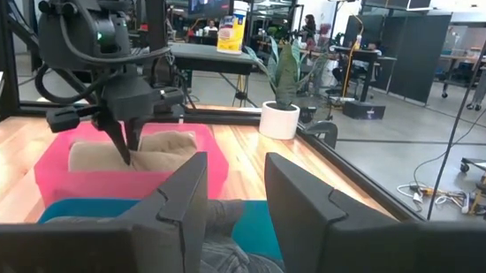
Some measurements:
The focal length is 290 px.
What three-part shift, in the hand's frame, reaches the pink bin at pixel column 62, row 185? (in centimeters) 20 left / 16 down / 21 forward
